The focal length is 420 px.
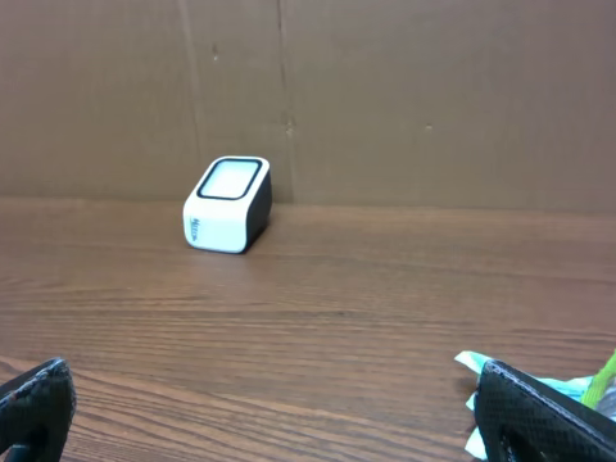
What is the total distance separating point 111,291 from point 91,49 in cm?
41.1

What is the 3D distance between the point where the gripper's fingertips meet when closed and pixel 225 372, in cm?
27.1

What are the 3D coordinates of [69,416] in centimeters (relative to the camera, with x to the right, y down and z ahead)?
(-5.5, 4.3, 9.2)

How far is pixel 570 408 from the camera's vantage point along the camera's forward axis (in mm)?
73

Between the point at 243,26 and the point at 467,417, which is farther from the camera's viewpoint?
the point at 243,26

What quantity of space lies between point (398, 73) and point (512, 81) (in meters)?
0.135

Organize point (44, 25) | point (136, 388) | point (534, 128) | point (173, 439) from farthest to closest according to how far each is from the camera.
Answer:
point (44, 25)
point (534, 128)
point (136, 388)
point (173, 439)

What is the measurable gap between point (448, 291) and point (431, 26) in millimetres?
319

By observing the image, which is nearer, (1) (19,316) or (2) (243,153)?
(1) (19,316)

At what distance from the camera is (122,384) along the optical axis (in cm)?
33.5

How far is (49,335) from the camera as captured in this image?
0.392 meters

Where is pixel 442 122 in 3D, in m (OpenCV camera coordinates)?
(0.174, -0.142, 0.560)

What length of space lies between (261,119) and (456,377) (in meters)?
0.441

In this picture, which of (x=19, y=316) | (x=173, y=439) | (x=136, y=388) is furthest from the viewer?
(x=19, y=316)

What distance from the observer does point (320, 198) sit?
0.648m

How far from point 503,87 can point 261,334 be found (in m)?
0.418

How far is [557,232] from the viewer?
0.539m

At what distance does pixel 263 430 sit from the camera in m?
0.295

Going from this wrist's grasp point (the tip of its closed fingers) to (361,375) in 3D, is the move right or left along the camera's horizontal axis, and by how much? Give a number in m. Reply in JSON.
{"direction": "right", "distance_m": 0.050}

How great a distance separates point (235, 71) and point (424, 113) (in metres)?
0.271

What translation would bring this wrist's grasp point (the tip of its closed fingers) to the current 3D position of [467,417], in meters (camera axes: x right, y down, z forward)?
(0.120, 0.097, 0.207)

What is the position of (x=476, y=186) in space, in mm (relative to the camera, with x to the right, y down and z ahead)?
(229, -61, 590)

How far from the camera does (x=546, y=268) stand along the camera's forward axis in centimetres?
46.9

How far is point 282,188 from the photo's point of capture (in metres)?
0.655

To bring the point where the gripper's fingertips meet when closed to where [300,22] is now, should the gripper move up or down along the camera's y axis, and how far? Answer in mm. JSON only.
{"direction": "up", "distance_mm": 308}

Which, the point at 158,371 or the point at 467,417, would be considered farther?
the point at 158,371

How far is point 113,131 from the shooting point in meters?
0.679
